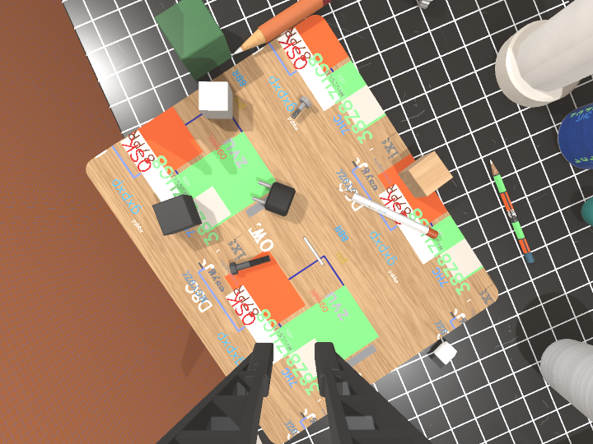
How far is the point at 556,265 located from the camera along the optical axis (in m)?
0.39

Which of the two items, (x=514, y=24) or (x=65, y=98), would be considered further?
(x=65, y=98)

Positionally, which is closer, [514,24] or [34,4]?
[514,24]

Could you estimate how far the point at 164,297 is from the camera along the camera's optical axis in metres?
0.89

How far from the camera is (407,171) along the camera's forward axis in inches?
13.63

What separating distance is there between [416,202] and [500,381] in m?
0.24

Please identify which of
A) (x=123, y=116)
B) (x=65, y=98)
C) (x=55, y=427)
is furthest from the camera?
(x=65, y=98)

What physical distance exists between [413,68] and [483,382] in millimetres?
381

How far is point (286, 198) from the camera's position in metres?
0.35

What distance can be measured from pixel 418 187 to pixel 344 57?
0.560ft

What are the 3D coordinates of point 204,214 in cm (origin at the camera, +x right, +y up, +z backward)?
(-10.5, 0.9, -37.0)

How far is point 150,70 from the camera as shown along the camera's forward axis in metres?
0.37

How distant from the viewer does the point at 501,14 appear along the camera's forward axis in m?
0.38

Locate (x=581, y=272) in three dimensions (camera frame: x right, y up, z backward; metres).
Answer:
(0.340, -0.061, -0.387)

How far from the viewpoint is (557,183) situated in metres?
0.38

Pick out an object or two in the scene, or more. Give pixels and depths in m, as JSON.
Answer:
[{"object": "cube", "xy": [425, 175], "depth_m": 0.342}, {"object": "bolt", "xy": [247, 264], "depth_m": 0.363}, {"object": "pencil", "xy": [391, 214], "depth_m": 0.367}, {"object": "block", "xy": [176, 215], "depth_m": 0.336}, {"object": "charger", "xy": [277, 198], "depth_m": 0.351}]

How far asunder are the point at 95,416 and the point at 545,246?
0.68 m

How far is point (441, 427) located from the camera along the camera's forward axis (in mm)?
388
